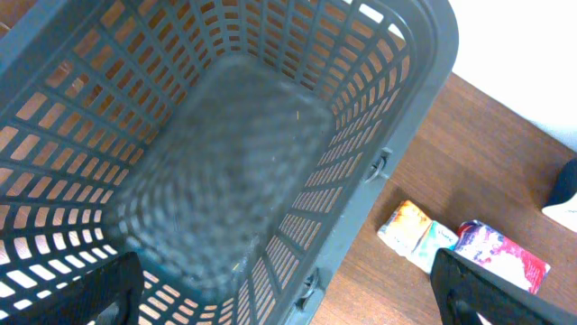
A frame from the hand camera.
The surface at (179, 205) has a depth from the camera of 45.5cm.
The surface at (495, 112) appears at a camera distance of 54.6cm.
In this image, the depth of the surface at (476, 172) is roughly 52.3cm.
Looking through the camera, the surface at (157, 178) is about 45.9cm away.
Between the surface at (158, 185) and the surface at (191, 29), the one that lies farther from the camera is the surface at (158, 185).
